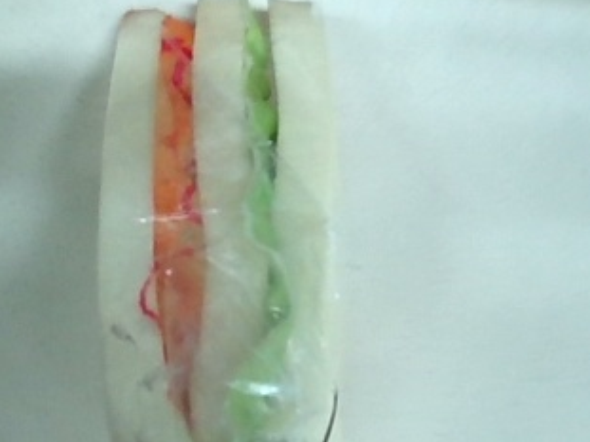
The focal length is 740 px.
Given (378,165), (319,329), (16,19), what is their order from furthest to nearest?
(378,165), (16,19), (319,329)

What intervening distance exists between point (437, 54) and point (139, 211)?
4.63 inches

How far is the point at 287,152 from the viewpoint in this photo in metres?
0.136

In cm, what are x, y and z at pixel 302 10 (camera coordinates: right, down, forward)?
(0.2, -4.7, 16.6)

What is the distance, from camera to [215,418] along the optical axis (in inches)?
4.64

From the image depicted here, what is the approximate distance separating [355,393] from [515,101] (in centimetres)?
10.3

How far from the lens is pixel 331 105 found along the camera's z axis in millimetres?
147

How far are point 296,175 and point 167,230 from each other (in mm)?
25

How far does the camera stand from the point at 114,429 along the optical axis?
122 mm

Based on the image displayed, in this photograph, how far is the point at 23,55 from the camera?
0.633ft

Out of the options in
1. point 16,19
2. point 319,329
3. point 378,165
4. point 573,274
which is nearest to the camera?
point 319,329

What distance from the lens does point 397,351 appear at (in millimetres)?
233

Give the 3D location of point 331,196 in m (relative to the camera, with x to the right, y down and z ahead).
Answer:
(0.007, -0.005, 0.139)

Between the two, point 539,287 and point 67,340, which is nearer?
point 67,340

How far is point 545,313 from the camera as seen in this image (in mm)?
240

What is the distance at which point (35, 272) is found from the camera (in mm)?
205

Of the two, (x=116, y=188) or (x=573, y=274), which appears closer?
(x=116, y=188)

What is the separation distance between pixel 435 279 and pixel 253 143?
113mm

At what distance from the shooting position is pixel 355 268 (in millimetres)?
224

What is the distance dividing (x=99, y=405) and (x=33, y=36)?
106mm

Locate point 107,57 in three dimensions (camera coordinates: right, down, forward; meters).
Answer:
(-0.050, -0.043, 0.197)

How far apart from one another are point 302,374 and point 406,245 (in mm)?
110

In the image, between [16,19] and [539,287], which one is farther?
[539,287]
